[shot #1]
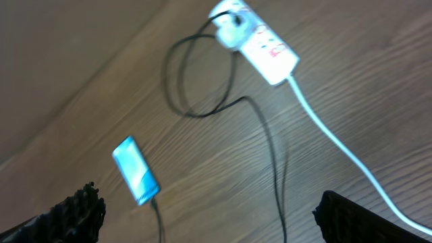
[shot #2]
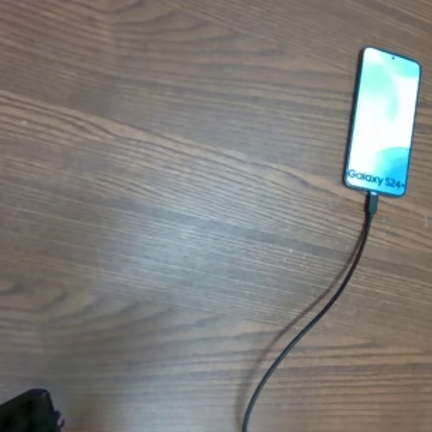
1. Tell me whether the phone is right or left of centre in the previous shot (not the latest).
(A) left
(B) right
A
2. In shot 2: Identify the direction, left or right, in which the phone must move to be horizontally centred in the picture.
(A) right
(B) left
B
